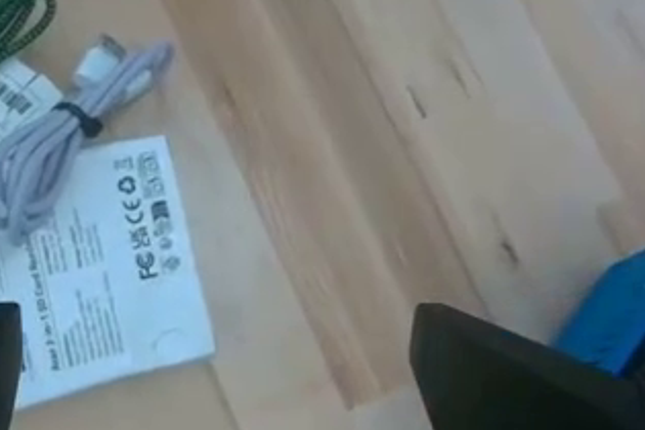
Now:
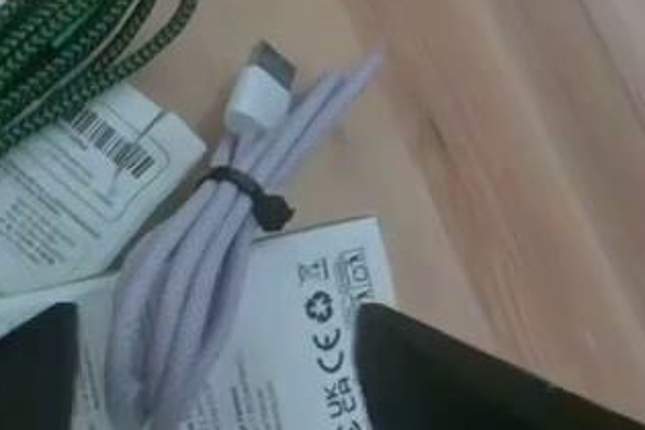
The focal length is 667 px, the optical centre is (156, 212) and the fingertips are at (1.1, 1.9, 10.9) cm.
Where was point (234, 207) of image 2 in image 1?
[67, 122]
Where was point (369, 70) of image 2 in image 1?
[162, 46]
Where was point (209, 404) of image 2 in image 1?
[56, 234]
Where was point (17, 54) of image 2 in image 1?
out of view
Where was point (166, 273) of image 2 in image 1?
[25, 155]
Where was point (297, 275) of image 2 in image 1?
[113, 166]
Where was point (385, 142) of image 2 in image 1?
[192, 98]
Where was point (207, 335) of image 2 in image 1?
[47, 189]
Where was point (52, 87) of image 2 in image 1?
out of view
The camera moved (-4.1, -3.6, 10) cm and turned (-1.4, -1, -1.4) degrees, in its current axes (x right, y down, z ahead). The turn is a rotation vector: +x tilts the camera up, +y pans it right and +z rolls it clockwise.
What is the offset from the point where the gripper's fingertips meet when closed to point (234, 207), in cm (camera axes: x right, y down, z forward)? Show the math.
Match in image 1: (67, 122)
Lens distortion: small
With the camera's turn undone = (67, 122) rotated by (1.4, 1, 1.4) degrees = (81, 104)
Shift in x = 81 − 234 = -153 px
Pixels from centre = 81 − 156 = -75 px
Depth = (focal length × move right − pixels from centre × move ahead) ÷ shift = (667 × (-4.1) − (-75) × 10) ÷ (-153) = (-2734.7 − (-750)) ÷ (-153) = -1984.7 ÷ (-153) = 13.0 cm
Right of the camera = (x − centre x) × depth ÷ focal length = (234 − 156) × 13.0 ÷ 667 = 1.5 cm
Down from the camera = (y − centre y) × depth ÷ focal length = (207 − 212) × 13.0 ÷ 667 = -0.1 cm
Offset = (right, down, depth) − fingertips = (1.5, -0.1, 13.0) − (1.1, 1.9, 10.9) = (0.4, -2.0, 2.1) cm
Between the fingers? no
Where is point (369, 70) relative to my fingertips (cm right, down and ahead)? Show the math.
Match in image 1: (162, 46)
Lens distortion: small
With the camera's turn undone = (162, 46) rotated by (1.4, 1, 1.4) degrees = (178, 29)
Shift in x = 178 − 369 = -191 px
Pixels from centre = 178 − 156 = 22 px
Depth = (focal length × move right − pixels from centre × move ahead) ÷ shift = (667 × (-4.1) − 22 × 10) ÷ (-191) = (-2734.7 − 220) ÷ (-191) = -2954.7 ÷ (-191) = 15.5 cm
Right of the camera = (x − centre x) × depth ÷ focal length = (369 − 156) × 15.5 ÷ 667 = 4.9 cm
Down from the camera = (y − centre y) × depth ÷ focal length = (70 − 212) × 15.5 ÷ 667 = -3.3 cm
Offset = (right, down, depth) − fingertips = (4.9, -3.3, 15.5) − (1.1, 1.9, 10.9) = (3.8, -5.2, 4.6) cm
Between the fingers? no
